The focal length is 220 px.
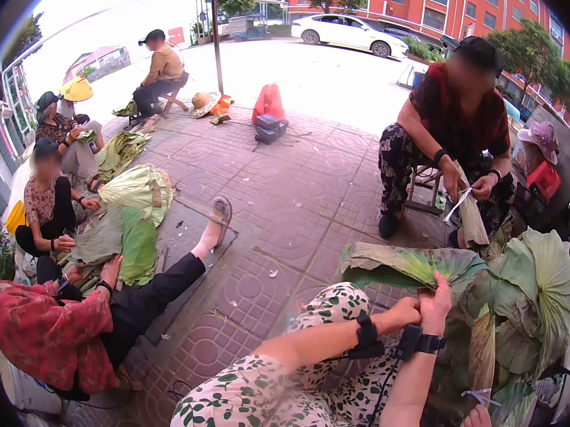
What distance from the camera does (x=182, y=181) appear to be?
125.3 centimetres

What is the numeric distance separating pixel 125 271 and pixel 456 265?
1.021 meters

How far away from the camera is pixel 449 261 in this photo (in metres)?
0.419

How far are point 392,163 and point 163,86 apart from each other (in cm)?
236.4

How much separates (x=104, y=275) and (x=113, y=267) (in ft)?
0.203

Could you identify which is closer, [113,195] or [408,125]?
[408,125]

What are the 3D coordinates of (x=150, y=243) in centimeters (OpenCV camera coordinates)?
(-51.3, 10.9, 72.0)

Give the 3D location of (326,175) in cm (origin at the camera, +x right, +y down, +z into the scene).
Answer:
(24.9, -22.7, 128.9)

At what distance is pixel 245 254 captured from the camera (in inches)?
36.36

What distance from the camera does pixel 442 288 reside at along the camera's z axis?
0.339 meters

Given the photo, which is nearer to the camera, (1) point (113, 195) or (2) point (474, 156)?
(2) point (474, 156)

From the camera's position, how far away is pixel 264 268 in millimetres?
883

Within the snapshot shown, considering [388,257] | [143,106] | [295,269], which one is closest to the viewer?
[388,257]

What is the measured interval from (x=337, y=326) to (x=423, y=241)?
932 mm

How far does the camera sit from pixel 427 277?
383mm

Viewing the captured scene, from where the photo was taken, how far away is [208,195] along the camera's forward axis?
1.161 metres

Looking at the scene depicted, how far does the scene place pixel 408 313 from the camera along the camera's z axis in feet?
1.089

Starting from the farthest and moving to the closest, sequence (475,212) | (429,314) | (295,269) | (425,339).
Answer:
(295,269)
(475,212)
(429,314)
(425,339)

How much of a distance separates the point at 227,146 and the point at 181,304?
3.666 feet

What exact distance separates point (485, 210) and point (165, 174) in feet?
5.971

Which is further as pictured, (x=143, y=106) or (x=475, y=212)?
(x=143, y=106)

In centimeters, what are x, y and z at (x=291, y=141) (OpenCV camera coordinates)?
(4.1, -52.4, 154.2)

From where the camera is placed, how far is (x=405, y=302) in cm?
35.8
